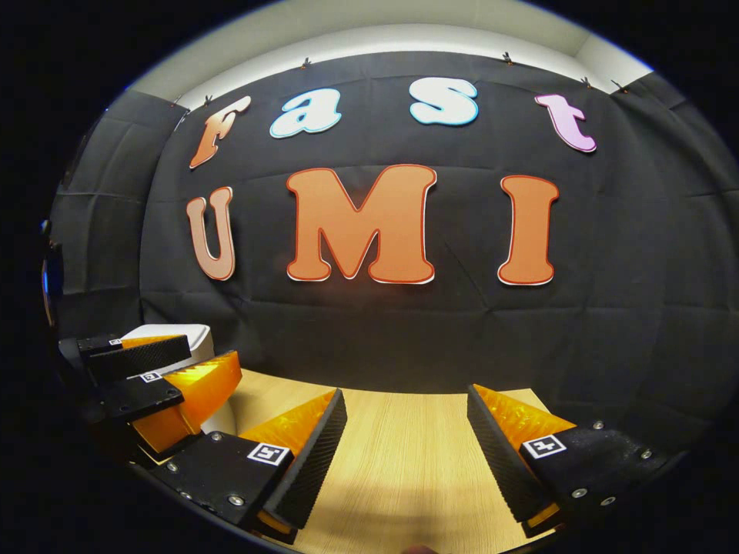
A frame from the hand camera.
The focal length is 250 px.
Operator: Assess if the spot at pixel 401,222 is at a larger distance from the camera than the spot at pixel 274,452.
Robot: yes
Operator: Assess if the spot at pixel 544,264 is at a larger distance from the camera than the spot at pixel 291,295.
Robot: no
Operator: Assess if the spot at pixel 394,259 is at a larger distance from the camera than the spot at pixel 272,375.
Robot: no
Operator: distance camera the spot at pixel 335,305
Answer in inches.
Robot: around 23.0 inches
